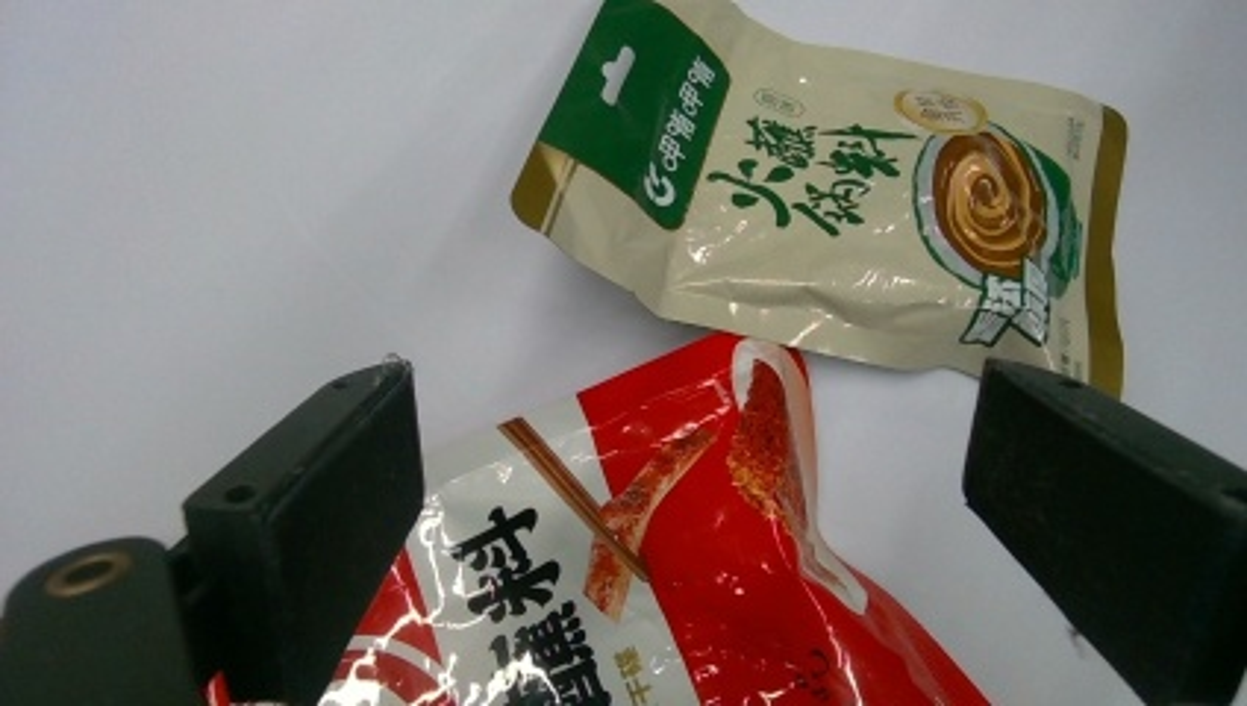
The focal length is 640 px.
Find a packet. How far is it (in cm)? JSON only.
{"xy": [842, 201], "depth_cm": 19.3}
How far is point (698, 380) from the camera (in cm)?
17.1
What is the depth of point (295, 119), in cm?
23.1
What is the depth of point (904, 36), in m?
0.231
